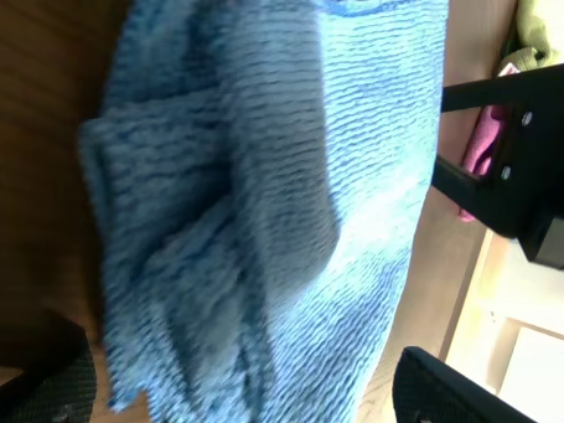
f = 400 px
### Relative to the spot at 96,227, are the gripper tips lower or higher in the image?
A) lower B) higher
A

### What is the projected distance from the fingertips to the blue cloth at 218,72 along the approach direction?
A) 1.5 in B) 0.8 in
B

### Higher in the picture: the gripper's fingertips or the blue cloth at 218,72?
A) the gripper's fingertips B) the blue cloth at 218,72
B

